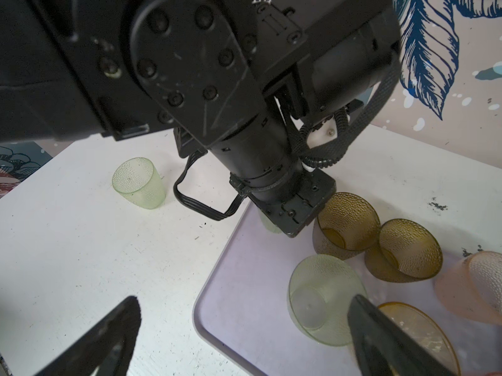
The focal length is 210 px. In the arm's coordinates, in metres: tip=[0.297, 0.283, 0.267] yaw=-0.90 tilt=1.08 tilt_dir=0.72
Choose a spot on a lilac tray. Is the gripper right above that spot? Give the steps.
Lilac tray: pixel (238, 293)
Where the gripper would land: (259, 331)
Gap right in the picture ≈ -0.030 m
Gap up in the picture ≈ 0.046 m
Picture right, in the arm's axes = (cos(yaw), sin(yaw)) = (cos(-0.90), sin(-0.90)) = (0.622, -0.783)
Picture up, in the arm's axes = (-sin(yaw), cos(yaw)) = (0.783, 0.622)
Move = gap right × picture right + gap up × picture up = -0.030 × (0.622, -0.783) + 0.046 × (0.783, 0.622) = (0.017, 0.052) m
New position = tip + move = (0.297, 0.283) + (0.017, 0.052) = (0.314, 0.335) m
Distance to move = √(0.017² + 0.052²) = 0.055 m
Lined up (within 0.02 m)? 0.055 ≥ 0.02, so no
